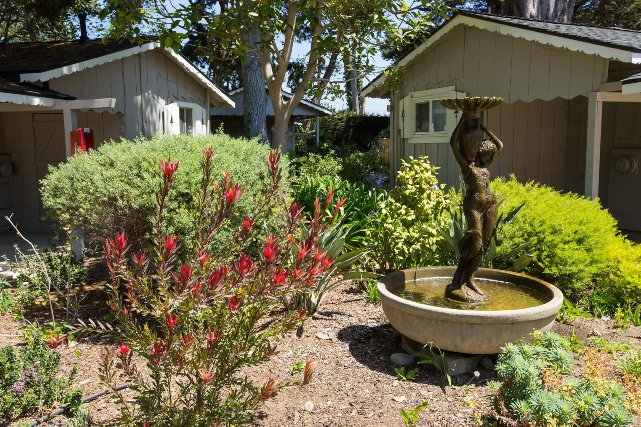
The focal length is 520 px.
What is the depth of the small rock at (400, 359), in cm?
389.6
